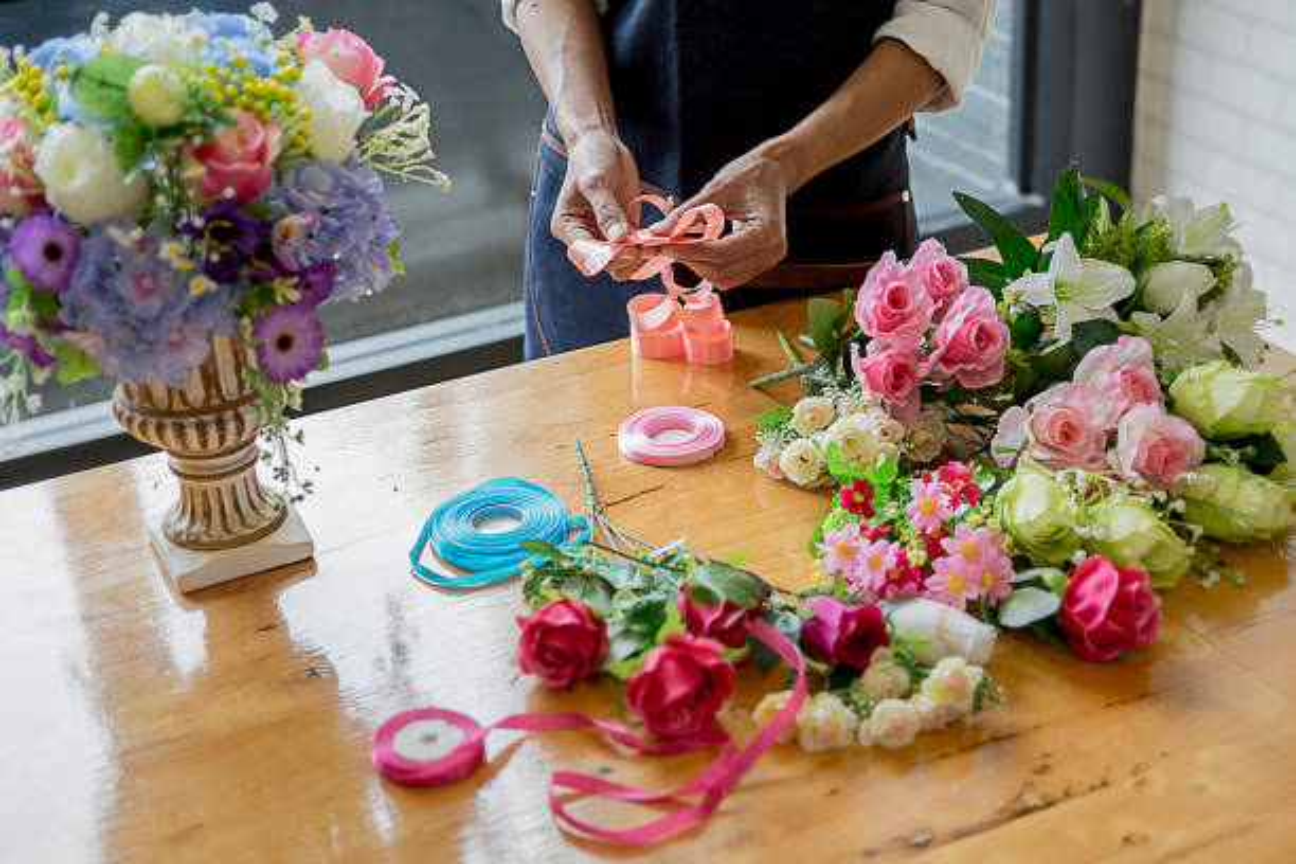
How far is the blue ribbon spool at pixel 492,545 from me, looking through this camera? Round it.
It's 1.9 meters away.
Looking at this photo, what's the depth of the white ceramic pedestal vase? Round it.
It's 1.9 meters away.
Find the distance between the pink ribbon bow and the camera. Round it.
It's roughly 2.1 meters from the lens.
